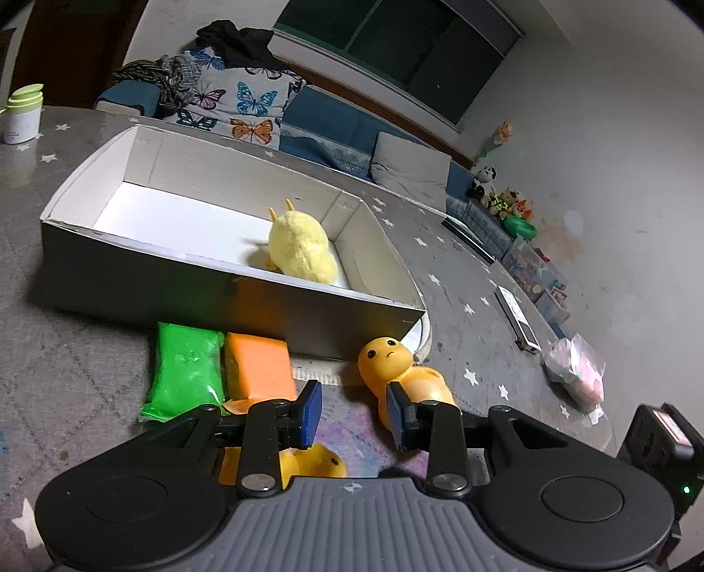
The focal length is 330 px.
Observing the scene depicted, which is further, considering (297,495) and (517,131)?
(517,131)

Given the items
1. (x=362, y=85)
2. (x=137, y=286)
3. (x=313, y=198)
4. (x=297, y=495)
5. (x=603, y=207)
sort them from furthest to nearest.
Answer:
(x=362, y=85)
(x=603, y=207)
(x=313, y=198)
(x=137, y=286)
(x=297, y=495)

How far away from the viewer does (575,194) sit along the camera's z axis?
190.4 cm

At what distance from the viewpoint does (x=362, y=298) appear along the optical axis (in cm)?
22.5

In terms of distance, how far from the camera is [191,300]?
183mm

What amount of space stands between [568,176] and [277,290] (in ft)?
8.531

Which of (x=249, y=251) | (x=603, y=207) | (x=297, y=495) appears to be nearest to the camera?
(x=297, y=495)

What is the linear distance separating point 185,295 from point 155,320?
3.5cm

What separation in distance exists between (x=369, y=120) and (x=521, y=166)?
4.390 feet

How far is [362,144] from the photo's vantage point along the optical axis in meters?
1.950

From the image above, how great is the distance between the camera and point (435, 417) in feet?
0.317

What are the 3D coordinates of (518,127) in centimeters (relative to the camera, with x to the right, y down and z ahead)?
(142.1, -158.3, 226.6)

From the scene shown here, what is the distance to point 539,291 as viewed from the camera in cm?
186.7

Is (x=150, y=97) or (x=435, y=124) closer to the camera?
(x=150, y=97)

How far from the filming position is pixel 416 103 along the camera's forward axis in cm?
241.8

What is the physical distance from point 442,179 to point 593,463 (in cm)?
239.3

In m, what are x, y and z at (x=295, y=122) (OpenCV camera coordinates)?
(-0.355, -1.099, 1.679)

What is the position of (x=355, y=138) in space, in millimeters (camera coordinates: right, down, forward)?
(-1, -1101, 1907)

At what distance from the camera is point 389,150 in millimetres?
1952

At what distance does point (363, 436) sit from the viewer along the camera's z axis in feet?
0.758

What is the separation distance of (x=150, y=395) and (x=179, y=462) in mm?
117

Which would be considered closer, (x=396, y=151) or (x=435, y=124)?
(x=396, y=151)

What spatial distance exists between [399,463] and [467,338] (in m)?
0.240
